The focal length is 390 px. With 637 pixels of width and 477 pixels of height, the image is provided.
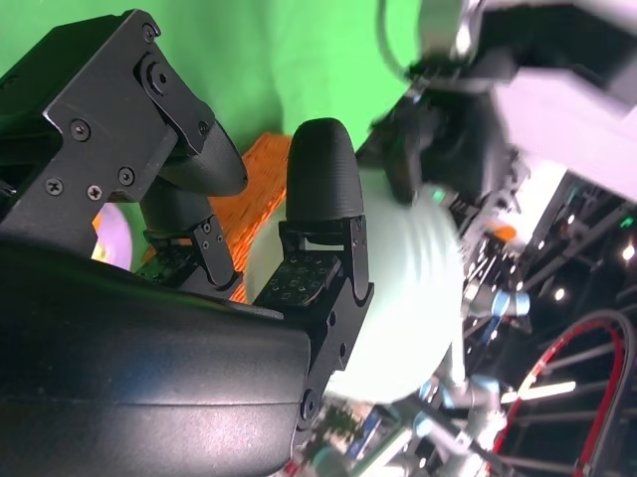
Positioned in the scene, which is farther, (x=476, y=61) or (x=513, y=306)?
(x=513, y=306)

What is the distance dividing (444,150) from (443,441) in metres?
1.523

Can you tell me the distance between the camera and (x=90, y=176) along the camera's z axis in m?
0.064

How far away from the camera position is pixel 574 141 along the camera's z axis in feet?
8.282

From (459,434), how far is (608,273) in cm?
523.9

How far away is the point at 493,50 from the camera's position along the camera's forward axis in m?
0.280

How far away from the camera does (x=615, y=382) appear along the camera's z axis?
3.798m

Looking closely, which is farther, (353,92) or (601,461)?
(601,461)

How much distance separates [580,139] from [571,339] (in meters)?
3.466

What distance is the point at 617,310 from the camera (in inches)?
176.13

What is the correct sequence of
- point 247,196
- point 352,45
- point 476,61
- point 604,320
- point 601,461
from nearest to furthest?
point 476,61, point 247,196, point 352,45, point 601,461, point 604,320

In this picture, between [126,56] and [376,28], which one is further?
[376,28]

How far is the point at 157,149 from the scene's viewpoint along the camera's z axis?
0.077 metres

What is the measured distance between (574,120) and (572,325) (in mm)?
3513

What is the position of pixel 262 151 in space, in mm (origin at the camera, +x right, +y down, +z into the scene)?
(-73, -101, 453)

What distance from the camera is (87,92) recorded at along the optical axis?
62 millimetres

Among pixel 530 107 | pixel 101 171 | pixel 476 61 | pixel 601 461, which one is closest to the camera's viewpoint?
pixel 101 171

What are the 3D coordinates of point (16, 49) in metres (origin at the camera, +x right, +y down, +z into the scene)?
(-0.176, -0.108, 0.219)

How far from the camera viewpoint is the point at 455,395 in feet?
5.320

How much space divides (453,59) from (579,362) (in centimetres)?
552.3

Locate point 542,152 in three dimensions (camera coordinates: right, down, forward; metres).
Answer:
(1.560, -0.609, 2.728)

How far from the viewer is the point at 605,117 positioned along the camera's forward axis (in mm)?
2297

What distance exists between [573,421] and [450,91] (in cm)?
529.8
